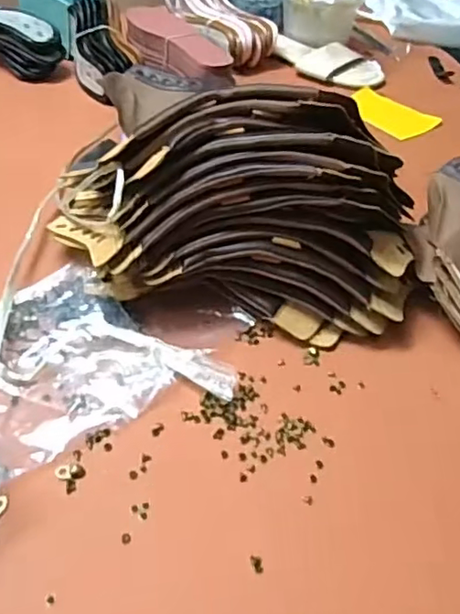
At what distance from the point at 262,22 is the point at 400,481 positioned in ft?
2.163

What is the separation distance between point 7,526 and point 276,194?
28.2 cm

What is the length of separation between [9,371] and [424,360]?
0.320 metres

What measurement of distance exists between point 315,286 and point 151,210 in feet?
0.483

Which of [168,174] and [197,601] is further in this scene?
[168,174]

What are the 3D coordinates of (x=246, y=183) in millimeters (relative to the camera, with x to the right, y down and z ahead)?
(13, -96, 444)

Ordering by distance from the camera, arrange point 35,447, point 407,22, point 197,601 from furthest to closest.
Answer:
point 407,22 > point 35,447 > point 197,601

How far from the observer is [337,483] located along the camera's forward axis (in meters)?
0.421

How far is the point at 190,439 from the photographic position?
431 mm

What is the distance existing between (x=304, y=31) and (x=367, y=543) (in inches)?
30.83

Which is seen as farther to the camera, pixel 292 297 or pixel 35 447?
pixel 292 297

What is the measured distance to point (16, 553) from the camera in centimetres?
37.8

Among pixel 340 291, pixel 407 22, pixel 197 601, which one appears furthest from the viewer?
pixel 407 22

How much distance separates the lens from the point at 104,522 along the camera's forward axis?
1.288 feet

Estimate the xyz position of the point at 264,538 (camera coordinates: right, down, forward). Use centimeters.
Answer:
(2.2, 13.7, 39.1)

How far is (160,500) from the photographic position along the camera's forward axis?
0.403 meters

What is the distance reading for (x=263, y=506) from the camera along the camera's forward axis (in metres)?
0.404

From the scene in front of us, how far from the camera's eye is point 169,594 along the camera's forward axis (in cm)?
36.8

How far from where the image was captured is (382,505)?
41.8 cm

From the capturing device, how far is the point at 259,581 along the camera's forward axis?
1.237 ft

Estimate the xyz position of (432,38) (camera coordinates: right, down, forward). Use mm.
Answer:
(343, -452, 929)

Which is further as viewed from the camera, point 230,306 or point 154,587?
point 230,306

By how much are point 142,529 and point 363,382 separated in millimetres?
193
